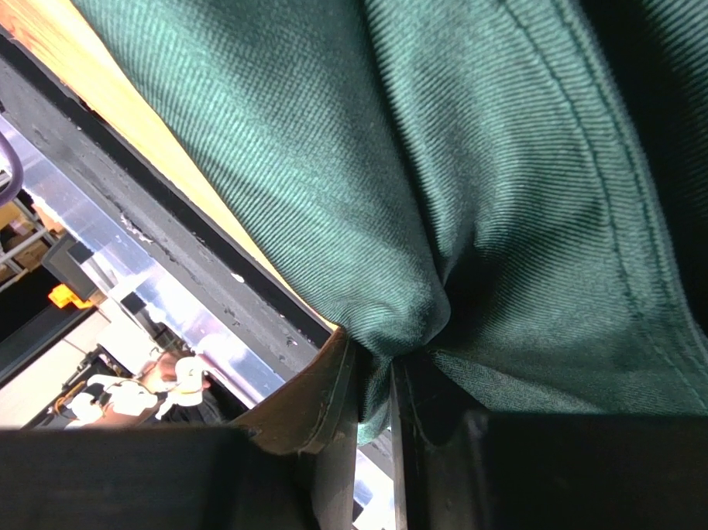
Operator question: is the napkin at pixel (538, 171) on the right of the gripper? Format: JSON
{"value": true}
